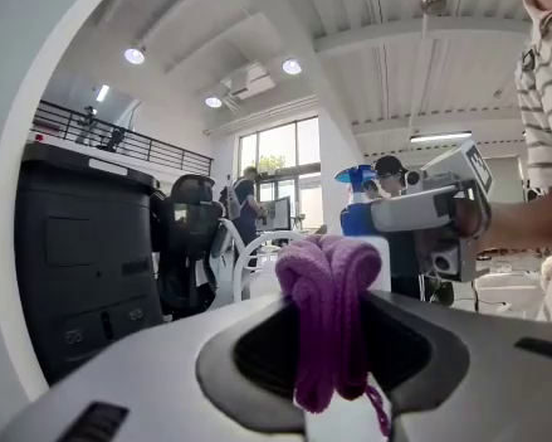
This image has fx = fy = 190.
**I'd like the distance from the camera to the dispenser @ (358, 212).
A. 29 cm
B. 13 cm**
B

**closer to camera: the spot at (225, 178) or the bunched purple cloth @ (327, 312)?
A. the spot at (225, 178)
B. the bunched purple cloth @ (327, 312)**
B

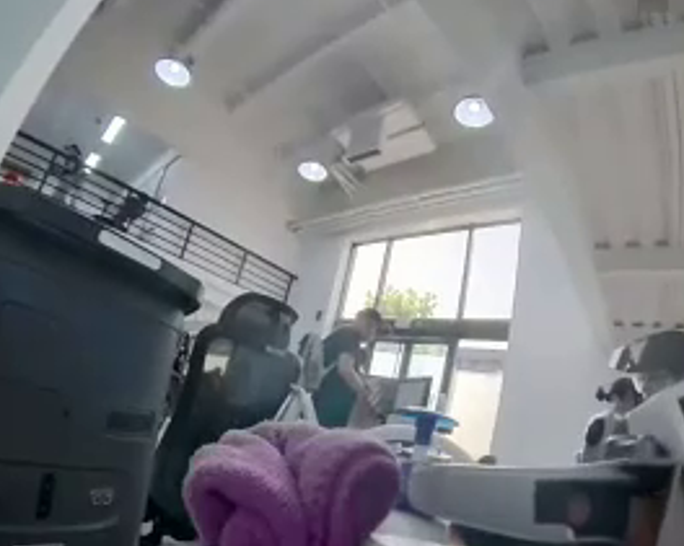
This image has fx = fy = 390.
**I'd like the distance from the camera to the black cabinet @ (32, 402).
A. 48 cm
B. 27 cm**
A

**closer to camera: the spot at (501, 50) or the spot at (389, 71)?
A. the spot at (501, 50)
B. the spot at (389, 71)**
A

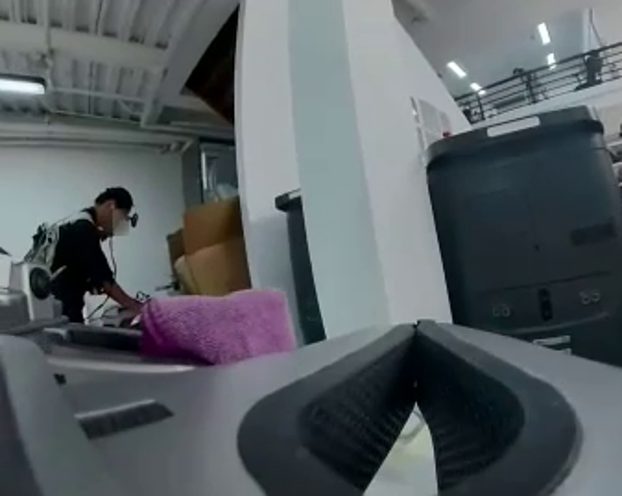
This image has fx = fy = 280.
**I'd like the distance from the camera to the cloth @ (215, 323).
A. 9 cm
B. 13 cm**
B

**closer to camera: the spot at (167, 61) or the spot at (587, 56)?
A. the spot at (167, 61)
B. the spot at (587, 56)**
A

